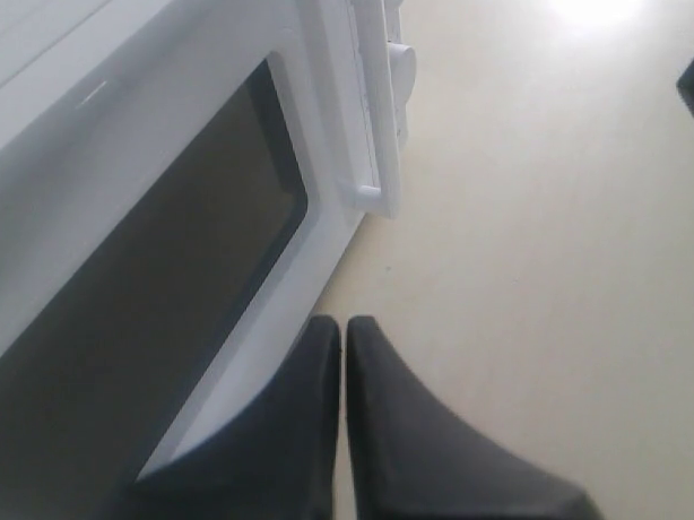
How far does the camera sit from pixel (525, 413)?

35.0 centimeters

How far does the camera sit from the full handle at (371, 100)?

32.9 centimeters

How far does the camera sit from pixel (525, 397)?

35.6 centimeters

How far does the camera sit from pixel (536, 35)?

57.8 centimeters

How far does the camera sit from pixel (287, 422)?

7.5 centimeters

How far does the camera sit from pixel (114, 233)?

21.8 centimeters

